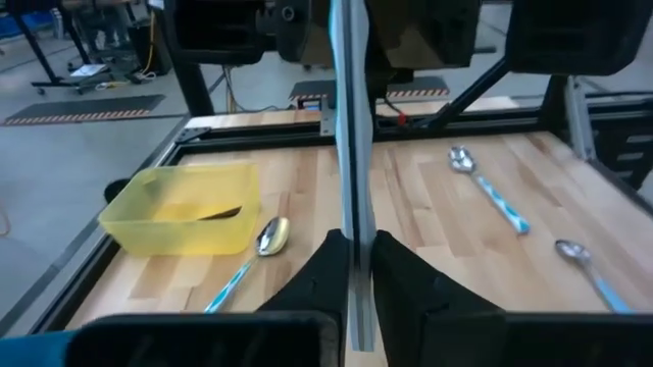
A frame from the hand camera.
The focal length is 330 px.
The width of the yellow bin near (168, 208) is 194 mm.
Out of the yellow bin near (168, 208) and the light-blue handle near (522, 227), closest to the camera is the light-blue handle.
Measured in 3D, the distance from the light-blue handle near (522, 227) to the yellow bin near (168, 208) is 513 mm.
